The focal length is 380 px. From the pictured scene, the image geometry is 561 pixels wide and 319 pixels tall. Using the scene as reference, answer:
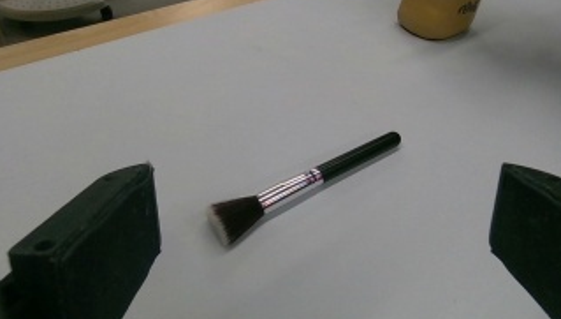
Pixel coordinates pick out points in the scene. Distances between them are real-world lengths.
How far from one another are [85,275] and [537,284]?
89 mm

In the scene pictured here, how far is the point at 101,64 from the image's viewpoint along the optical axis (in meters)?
0.36

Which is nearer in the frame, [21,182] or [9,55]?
[21,182]

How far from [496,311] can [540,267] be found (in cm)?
14.2

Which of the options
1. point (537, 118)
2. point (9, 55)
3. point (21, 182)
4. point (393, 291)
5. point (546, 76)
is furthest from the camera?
point (9, 55)

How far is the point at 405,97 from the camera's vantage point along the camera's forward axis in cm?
32.5

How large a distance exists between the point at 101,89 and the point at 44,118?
0.171 feet

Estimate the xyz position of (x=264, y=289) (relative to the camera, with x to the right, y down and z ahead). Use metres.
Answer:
(-0.008, 0.069, 0.202)

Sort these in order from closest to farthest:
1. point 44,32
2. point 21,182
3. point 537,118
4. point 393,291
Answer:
point 393,291
point 21,182
point 537,118
point 44,32

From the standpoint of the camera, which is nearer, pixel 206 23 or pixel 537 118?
pixel 537 118

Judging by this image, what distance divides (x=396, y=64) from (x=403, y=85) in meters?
0.04

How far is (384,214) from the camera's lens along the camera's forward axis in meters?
0.24

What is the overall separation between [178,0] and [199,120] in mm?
1778

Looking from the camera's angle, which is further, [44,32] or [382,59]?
[44,32]

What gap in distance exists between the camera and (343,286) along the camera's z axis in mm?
204

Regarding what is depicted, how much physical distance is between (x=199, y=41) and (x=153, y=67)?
6.2 cm

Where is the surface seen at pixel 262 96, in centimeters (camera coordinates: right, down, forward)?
(-1.5, -5.4, 32.5)

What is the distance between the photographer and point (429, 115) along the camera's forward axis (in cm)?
30.9

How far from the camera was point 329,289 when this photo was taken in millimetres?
202

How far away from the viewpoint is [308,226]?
9.08 inches

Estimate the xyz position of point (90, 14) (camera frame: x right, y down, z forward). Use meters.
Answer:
(-0.856, -0.651, 1.710)

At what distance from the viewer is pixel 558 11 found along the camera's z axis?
45.4cm

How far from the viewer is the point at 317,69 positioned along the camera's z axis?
1.167 feet
